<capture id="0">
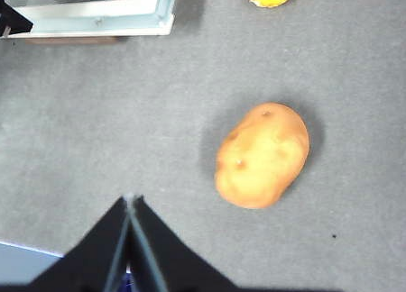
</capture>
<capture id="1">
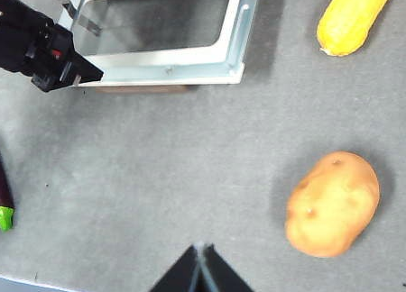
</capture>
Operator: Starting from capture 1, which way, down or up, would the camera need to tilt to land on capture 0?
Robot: down
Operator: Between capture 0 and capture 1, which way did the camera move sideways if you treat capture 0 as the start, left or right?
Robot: left
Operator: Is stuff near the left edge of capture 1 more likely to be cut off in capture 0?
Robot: yes
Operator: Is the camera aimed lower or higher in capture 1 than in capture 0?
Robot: higher
